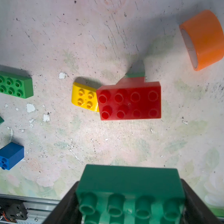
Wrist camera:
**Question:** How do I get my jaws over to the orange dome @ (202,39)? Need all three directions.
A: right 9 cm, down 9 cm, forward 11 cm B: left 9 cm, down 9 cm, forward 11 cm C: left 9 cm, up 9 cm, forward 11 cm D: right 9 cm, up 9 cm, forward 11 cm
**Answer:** D: right 9 cm, up 9 cm, forward 11 cm

